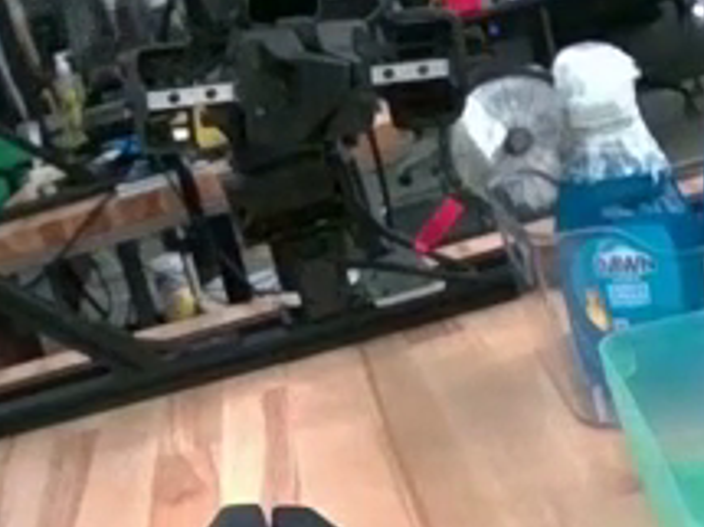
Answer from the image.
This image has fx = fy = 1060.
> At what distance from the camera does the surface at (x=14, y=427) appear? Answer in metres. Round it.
0.76
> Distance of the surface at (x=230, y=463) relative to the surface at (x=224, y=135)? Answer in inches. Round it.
7
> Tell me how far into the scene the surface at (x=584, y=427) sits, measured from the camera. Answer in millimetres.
556
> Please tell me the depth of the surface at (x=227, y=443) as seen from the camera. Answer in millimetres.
645
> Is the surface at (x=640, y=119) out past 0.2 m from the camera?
yes
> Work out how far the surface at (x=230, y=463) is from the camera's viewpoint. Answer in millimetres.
617
